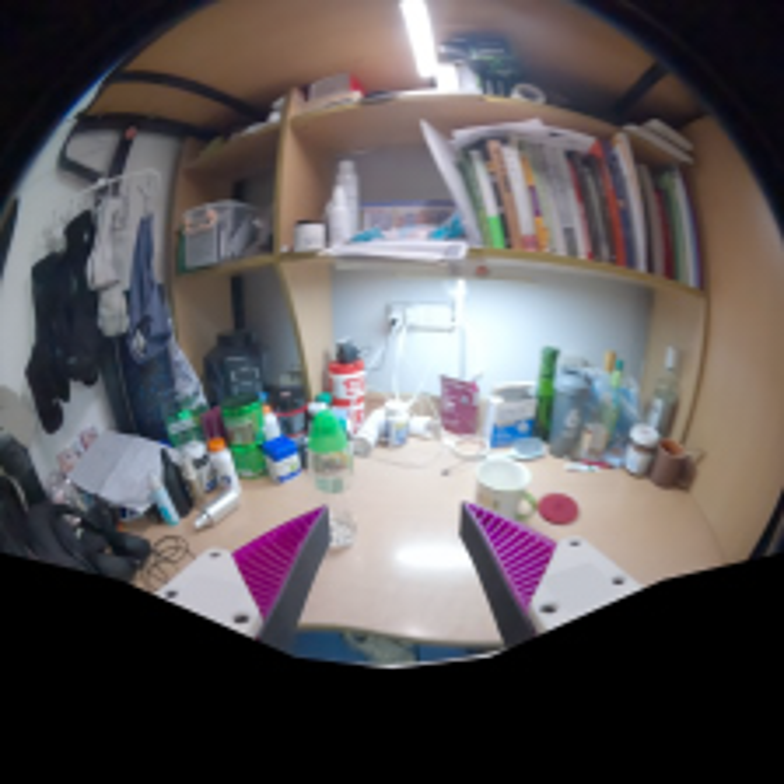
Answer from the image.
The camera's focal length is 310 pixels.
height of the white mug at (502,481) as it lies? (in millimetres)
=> approximately 91 mm
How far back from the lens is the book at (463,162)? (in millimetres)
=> approximately 480 mm
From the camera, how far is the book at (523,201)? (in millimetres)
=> approximately 453 mm
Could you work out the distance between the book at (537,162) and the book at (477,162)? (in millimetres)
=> approximately 125 mm
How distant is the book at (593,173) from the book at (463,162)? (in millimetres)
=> approximately 286 mm
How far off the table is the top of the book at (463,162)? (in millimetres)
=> approximately 675 mm
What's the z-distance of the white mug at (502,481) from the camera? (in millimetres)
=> approximately 509 mm
